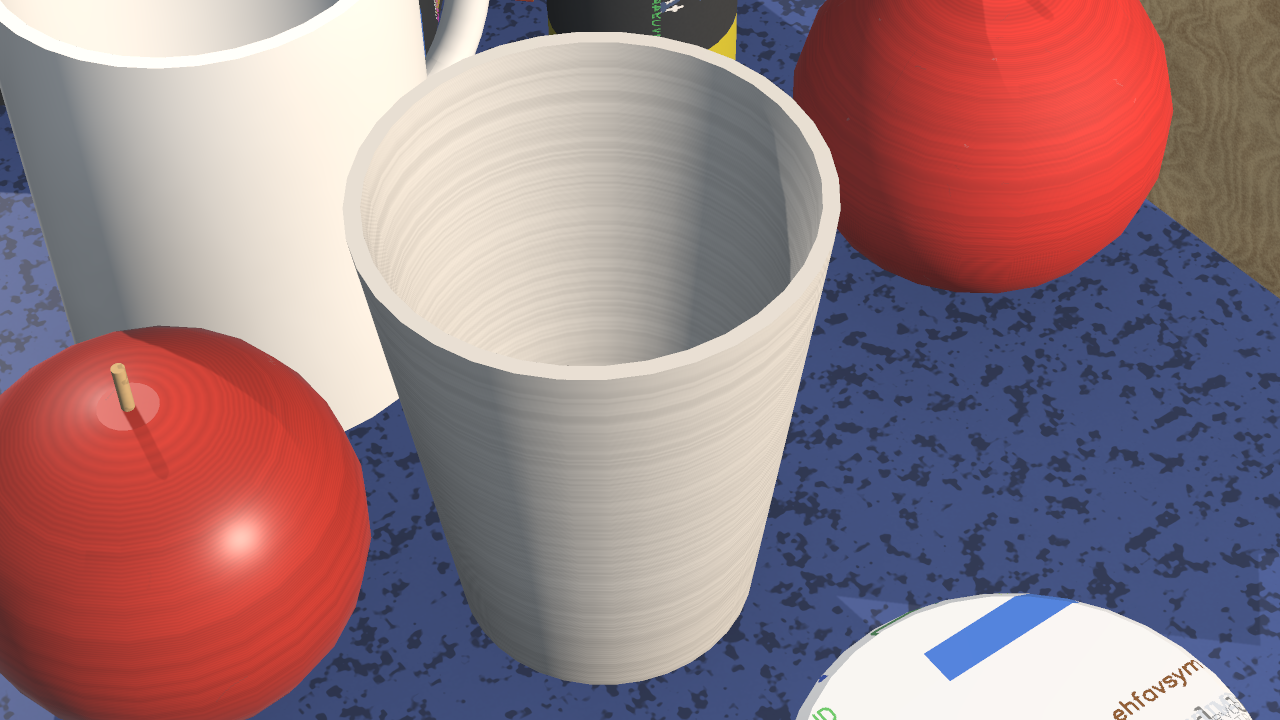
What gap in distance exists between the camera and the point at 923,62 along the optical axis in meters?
0.478

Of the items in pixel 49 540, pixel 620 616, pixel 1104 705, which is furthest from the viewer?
pixel 620 616

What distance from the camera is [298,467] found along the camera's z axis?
42.1cm

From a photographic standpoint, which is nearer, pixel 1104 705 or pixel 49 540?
pixel 1104 705

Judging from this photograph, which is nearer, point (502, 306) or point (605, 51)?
point (605, 51)

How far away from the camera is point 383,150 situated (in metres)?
0.413

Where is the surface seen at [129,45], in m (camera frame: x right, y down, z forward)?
(-0.111, -0.069, 0.511)

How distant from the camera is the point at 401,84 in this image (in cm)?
46.0

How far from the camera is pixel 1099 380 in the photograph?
1.680 ft

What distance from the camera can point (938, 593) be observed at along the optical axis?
47.5cm

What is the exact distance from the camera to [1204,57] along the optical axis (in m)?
0.717

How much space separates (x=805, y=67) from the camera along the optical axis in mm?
504

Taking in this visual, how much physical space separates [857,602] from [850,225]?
8.4 centimetres

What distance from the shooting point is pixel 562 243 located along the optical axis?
0.458 m

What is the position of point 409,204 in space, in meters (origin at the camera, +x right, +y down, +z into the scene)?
(-0.042, -0.028, 0.426)

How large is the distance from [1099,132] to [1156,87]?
0.070 feet

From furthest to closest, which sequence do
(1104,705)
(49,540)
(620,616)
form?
(620,616)
(49,540)
(1104,705)

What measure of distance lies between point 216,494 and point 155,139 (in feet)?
0.232

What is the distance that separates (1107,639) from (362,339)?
19.6 cm

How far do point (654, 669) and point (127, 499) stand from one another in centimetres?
11.2

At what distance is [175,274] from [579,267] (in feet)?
0.261

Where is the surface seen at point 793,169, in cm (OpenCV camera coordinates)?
(2.7, -3.4, 41.8)
